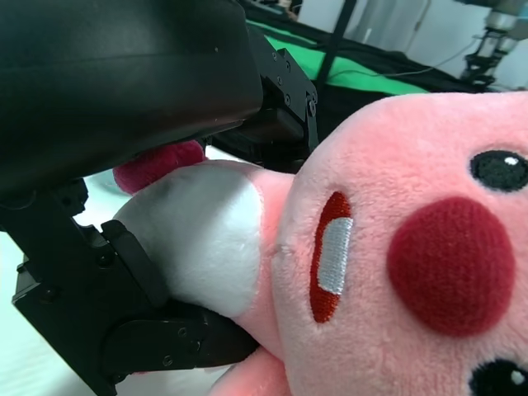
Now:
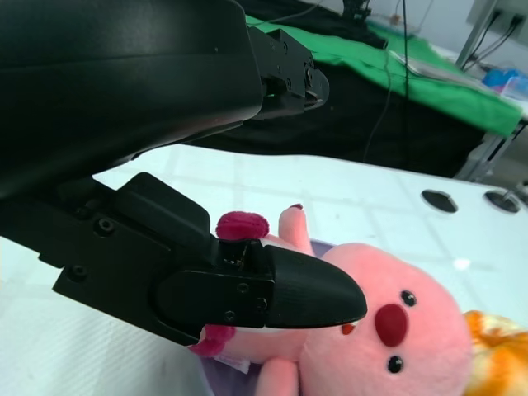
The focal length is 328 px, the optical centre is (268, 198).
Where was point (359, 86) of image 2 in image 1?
hidden
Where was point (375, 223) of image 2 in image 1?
hidden
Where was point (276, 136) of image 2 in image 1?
hidden
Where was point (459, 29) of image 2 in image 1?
out of view
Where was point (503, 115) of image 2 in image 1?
out of view
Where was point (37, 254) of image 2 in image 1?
hidden
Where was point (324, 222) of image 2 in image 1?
hidden
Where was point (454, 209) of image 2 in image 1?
out of view
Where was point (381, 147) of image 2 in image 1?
hidden
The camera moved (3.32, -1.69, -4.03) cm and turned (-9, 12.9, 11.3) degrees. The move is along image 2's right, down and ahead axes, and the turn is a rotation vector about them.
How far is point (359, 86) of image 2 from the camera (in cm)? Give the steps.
Same point in image 1: hidden, so can't triangulate
Estimated depth: about 74.7 cm
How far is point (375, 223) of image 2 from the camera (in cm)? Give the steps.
Same point in image 1: hidden, so can't triangulate
Estimated depth: about 43.4 cm
